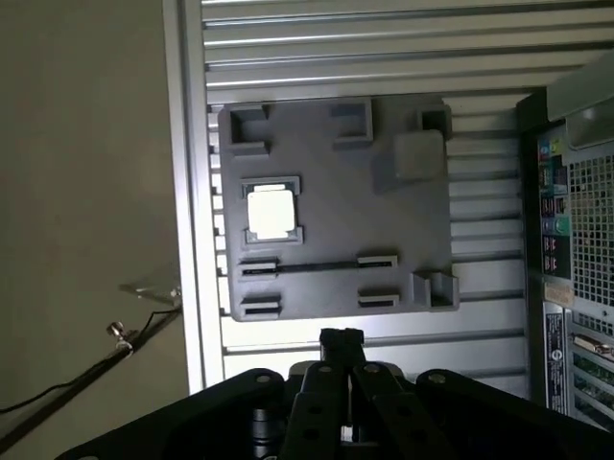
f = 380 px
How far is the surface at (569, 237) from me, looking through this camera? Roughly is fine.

The distance from the camera to the surface at (569, 237) comes out to 0.31 meters.

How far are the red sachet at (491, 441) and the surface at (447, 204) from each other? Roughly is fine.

I'd need a view that shows the red sachet, and this one doesn't.

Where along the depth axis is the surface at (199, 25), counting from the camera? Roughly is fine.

Seen from the camera, the surface at (199, 25) lies at a depth of 0.36 meters.

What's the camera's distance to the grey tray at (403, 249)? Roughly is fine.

The grey tray at (403, 249) lies at roughly 0.36 meters from the camera.

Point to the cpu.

(271, 214)

